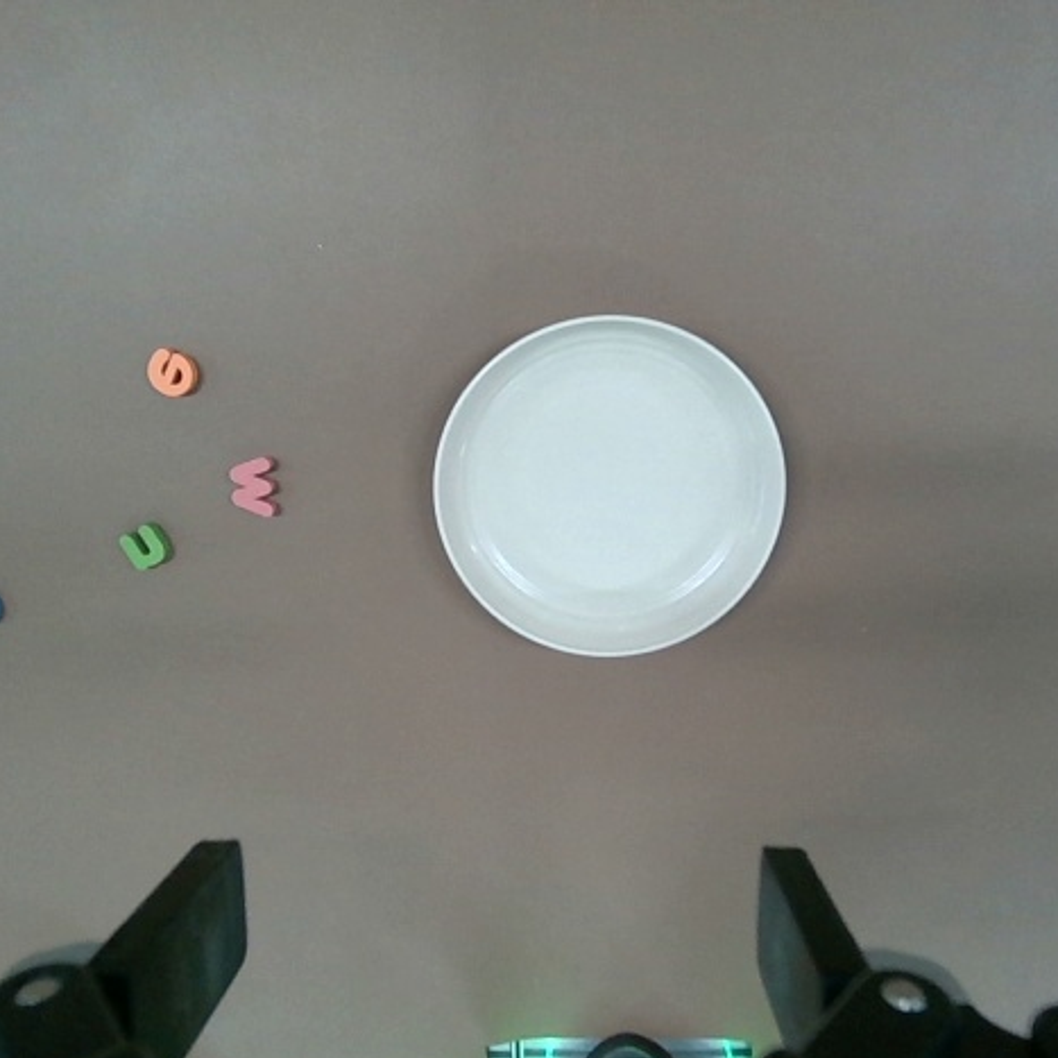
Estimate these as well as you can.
Any idea how wide the beige plate near (610, 485) is? Tell me briefly.
7.8 in wide.

